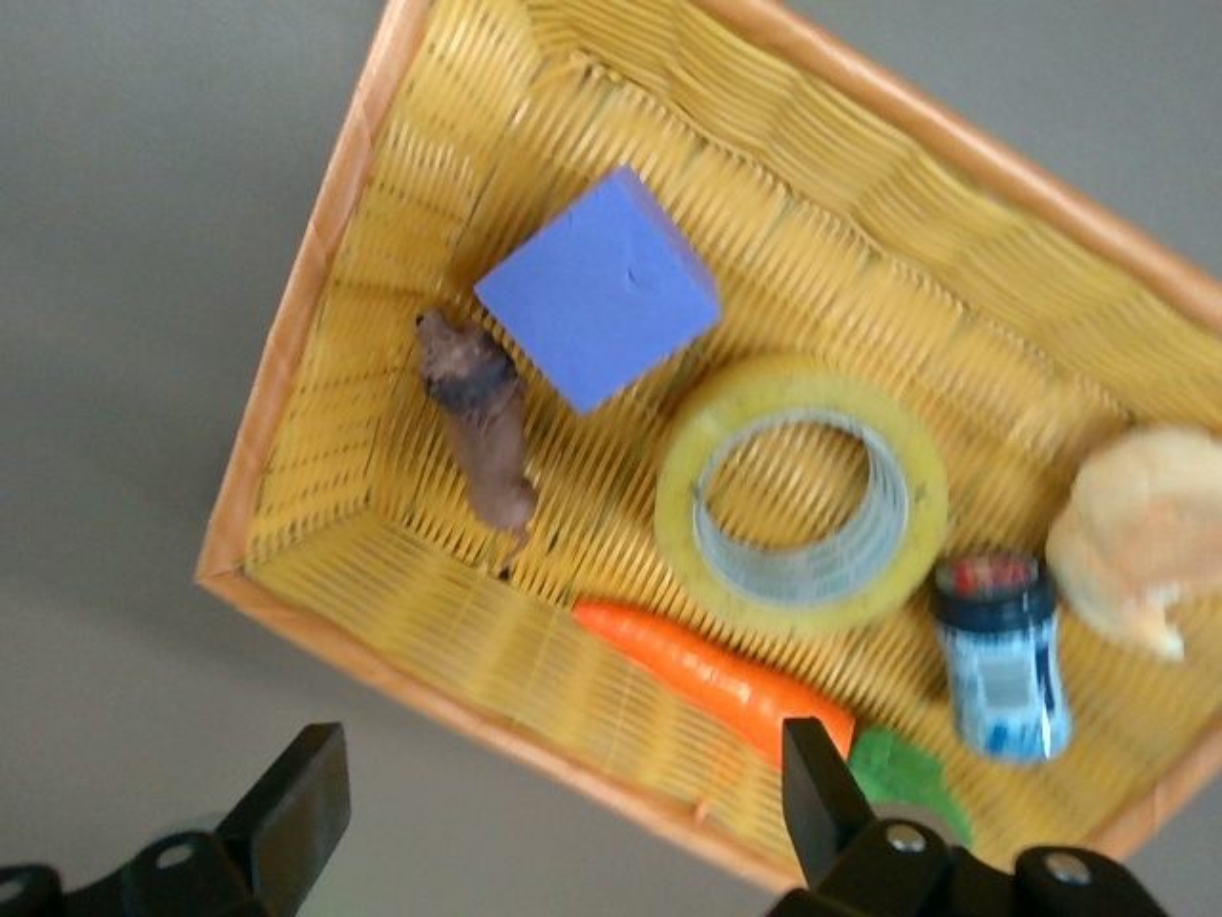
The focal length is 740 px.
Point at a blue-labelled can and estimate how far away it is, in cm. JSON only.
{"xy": [1003, 660], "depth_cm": 30.0}
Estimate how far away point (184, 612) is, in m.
0.37
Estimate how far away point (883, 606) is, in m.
0.29
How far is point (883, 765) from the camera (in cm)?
33.3
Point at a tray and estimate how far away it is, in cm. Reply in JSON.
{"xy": [302, 316], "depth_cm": 25.8}
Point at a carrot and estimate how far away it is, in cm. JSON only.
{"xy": [716, 677], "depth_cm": 34.2}
